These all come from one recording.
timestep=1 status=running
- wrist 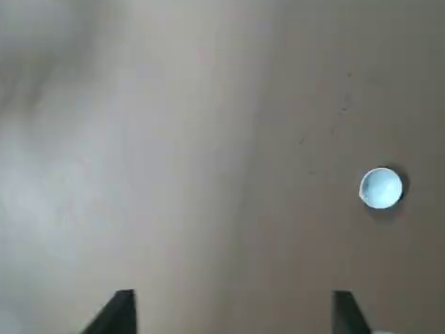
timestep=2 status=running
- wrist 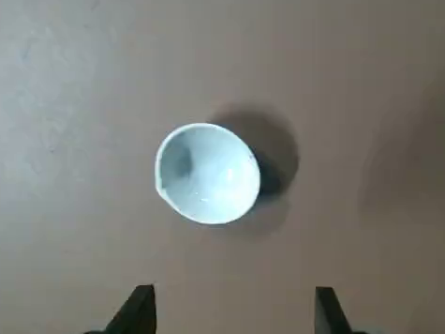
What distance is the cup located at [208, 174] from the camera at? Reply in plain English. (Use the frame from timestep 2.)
It's 24 centimetres away.

